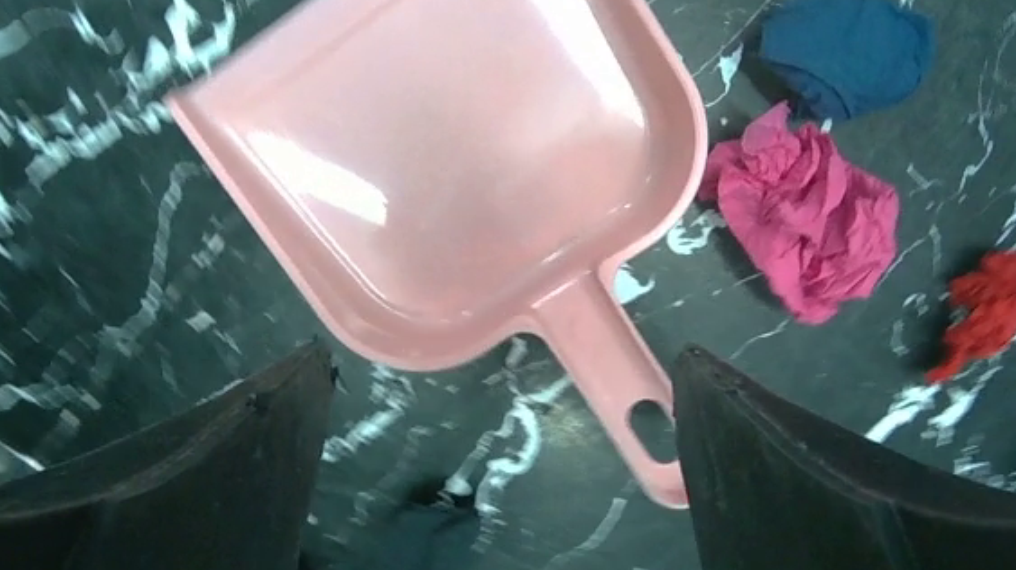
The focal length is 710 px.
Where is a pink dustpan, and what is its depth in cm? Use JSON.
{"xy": [466, 130], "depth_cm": 24.6}
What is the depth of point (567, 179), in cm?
24.9
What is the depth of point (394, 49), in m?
0.241
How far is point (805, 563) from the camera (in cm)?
8.2
